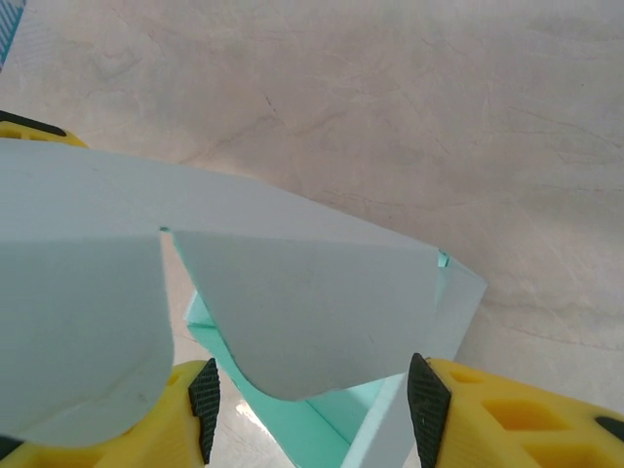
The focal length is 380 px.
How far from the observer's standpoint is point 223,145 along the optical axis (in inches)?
12.36

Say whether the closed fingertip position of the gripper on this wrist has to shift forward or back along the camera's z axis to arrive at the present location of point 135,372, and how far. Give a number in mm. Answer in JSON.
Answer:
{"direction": "back", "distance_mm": 30}

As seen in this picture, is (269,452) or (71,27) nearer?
(269,452)

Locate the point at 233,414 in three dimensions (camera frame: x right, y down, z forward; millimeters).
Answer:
(-51, 125, 265)

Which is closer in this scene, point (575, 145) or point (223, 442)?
point (575, 145)

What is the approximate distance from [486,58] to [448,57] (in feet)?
0.073

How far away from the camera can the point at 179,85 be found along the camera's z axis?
13.99 inches

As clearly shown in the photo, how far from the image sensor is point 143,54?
393mm

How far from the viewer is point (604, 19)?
7.76 inches

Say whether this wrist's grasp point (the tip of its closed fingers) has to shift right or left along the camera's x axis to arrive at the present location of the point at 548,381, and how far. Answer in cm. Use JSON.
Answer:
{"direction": "right", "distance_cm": 11.4}

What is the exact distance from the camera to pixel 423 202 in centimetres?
22.7

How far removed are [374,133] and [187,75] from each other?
0.202 meters

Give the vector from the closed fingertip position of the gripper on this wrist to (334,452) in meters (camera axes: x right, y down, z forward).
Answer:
(0.014, 0.086, 0.118)

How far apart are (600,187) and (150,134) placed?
0.351m

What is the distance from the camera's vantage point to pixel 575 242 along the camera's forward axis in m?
0.187

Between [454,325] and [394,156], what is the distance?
0.358 feet

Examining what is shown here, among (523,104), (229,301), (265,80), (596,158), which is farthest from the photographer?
(265,80)

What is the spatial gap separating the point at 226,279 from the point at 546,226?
0.590 ft

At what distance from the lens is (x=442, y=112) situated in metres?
0.230

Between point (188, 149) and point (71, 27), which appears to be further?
point (71, 27)

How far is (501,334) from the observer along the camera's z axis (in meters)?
0.195

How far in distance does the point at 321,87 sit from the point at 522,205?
0.516 ft

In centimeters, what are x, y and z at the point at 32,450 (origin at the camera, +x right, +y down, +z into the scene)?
(-4.0, 3.2, 5.6)

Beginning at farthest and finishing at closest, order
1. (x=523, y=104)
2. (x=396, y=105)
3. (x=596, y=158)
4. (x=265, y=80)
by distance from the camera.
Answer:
(x=265, y=80), (x=396, y=105), (x=523, y=104), (x=596, y=158)

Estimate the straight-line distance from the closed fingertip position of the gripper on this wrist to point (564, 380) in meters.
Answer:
0.152

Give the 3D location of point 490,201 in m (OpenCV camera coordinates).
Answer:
(0.100, -0.019, 0.209)

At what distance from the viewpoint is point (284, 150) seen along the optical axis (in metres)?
0.283
